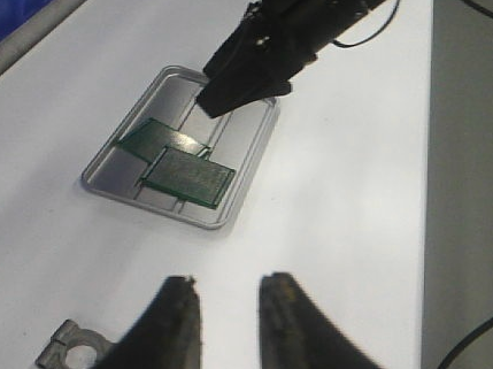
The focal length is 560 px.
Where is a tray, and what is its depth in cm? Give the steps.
Position in the image: (237, 138)
Edge pixels: (121, 124), (254, 169)
Apparent span = √((254 − 121)² + (169 − 124)²) = 140 px
True span ≈ 15.0 cm
Distance from the camera = focal length × true span ÷ apparent span = 560 × 15.0 ÷ 140 = 60.0 cm
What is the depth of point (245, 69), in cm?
42.3
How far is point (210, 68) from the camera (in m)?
0.492
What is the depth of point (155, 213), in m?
0.522
